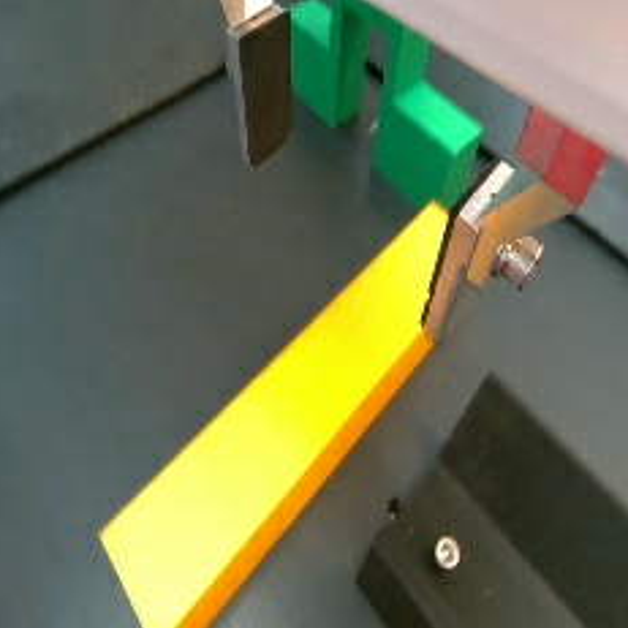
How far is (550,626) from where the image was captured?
6.81 inches

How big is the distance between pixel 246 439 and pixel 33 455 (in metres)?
0.110

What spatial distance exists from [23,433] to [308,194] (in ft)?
0.633

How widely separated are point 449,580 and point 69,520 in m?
0.167

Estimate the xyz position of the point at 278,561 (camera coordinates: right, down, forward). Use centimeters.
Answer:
(-1.5, 8.1, 18.6)

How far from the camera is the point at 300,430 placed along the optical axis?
174 millimetres

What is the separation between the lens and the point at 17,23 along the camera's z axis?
265 mm

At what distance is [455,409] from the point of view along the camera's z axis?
223 mm

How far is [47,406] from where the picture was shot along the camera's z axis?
213 millimetres

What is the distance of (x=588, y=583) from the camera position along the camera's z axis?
0.563ft

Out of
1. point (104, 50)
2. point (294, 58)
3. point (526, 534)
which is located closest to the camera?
point (526, 534)

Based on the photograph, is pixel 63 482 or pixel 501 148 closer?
pixel 63 482

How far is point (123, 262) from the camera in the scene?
0.257 metres

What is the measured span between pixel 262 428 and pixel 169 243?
0.134 m

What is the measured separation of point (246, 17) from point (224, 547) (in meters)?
0.134

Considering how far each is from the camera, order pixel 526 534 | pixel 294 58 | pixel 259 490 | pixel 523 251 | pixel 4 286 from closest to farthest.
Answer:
1. pixel 523 251
2. pixel 259 490
3. pixel 526 534
4. pixel 4 286
5. pixel 294 58

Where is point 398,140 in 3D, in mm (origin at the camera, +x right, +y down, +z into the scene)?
(56, -86, 279)

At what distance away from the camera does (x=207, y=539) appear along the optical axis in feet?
0.503

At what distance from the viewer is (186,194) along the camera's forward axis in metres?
0.286

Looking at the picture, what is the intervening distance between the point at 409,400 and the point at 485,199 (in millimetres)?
129

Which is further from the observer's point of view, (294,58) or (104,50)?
(294,58)

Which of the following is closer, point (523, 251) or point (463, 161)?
point (523, 251)

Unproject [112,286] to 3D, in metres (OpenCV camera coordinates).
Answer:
(-0.117, -0.012, 0.248)
